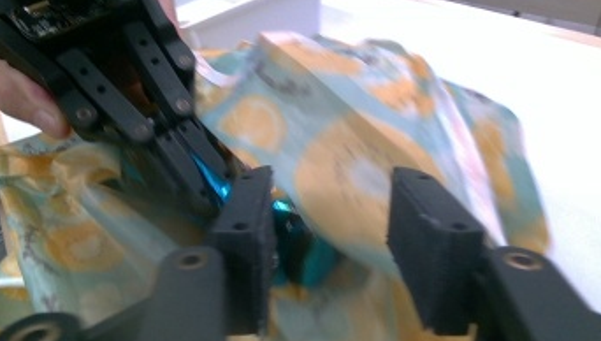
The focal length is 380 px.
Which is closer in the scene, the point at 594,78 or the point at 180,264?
the point at 180,264

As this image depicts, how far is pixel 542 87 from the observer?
1.127 ft

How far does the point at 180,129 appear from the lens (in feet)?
0.552

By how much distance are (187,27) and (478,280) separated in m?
0.332

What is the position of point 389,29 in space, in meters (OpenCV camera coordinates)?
(0.108, -0.172, 0.466)

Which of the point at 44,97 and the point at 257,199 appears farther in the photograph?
the point at 44,97

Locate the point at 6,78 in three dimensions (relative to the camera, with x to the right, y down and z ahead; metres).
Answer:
(-0.133, -0.042, 0.171)

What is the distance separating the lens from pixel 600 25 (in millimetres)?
1254

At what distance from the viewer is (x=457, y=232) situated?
6.9 centimetres

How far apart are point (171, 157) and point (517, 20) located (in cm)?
44.4

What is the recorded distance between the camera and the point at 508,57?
38.5 centimetres

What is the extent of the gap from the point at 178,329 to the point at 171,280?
0.48 inches

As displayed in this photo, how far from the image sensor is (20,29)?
15.3 cm

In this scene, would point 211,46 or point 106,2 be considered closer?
point 106,2

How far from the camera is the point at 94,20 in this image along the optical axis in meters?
0.162

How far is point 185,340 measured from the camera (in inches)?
1.90

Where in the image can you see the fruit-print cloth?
(382, 166)

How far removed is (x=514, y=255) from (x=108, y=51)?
0.589 ft
